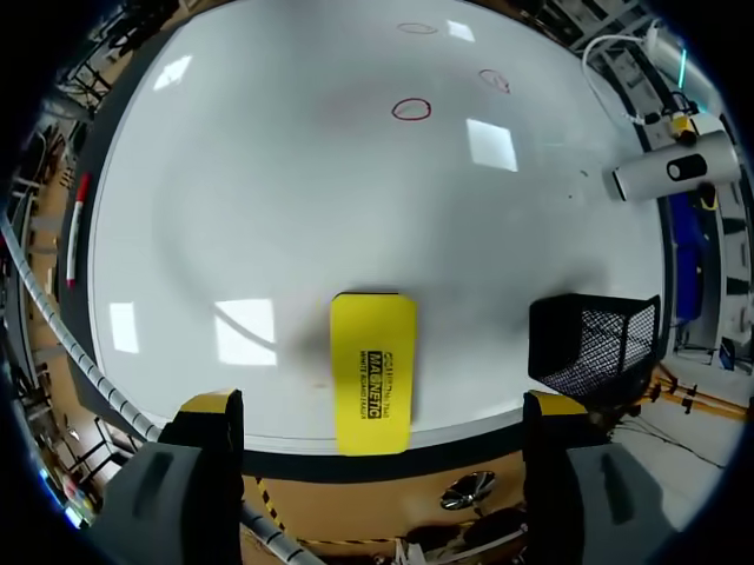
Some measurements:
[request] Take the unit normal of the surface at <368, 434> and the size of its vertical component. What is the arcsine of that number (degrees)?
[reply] 87 deg
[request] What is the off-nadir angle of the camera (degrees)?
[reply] 7 deg
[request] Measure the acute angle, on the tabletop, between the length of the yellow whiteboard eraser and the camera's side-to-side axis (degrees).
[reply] 89 deg
